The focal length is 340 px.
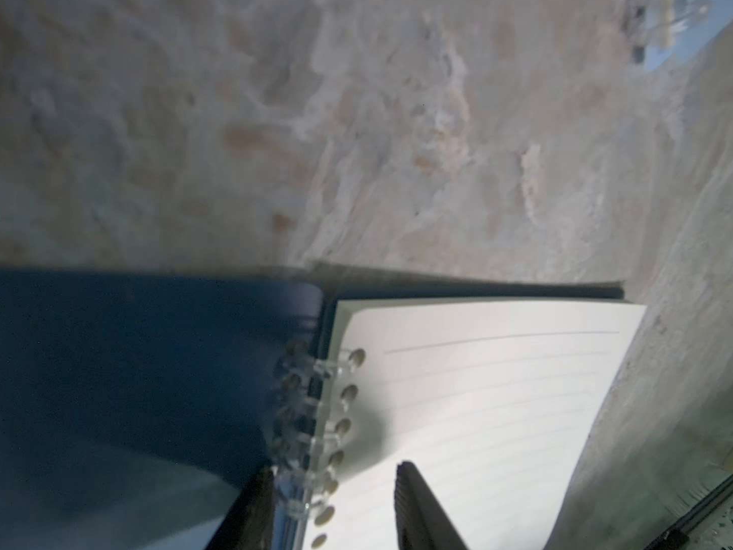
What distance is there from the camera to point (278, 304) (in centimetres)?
6.6

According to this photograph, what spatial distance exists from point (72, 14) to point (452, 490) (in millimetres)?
149

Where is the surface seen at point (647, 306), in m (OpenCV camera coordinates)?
(0.113, 0.012, 0.150)

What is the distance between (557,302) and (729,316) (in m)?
0.148

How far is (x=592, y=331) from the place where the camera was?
13.5cm

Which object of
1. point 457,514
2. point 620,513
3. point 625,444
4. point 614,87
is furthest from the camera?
point 620,513

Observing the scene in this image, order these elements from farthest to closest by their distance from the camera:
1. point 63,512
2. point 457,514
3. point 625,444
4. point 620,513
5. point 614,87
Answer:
point 620,513 → point 625,444 → point 457,514 → point 614,87 → point 63,512

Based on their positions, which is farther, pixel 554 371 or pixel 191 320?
pixel 554 371

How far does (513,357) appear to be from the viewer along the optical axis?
0.114 metres

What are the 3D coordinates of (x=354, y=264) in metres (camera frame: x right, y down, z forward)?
(-0.003, -0.002, 0.073)

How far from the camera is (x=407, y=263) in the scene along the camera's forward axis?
0.261ft

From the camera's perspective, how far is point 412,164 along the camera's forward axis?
7.2cm

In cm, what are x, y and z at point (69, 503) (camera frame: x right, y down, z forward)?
(-5.5, 4.0, 5.7)

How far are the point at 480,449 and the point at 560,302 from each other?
5.4 cm

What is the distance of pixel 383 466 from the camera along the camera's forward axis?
97 mm

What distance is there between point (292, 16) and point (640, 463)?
0.924ft

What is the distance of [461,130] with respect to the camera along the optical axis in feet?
0.248

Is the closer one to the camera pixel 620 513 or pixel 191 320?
pixel 191 320

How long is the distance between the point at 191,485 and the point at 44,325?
0.138ft

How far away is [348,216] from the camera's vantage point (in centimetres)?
6.8

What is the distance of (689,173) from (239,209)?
151 mm

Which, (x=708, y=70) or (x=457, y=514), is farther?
(x=457, y=514)

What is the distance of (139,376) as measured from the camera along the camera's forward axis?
0.184ft
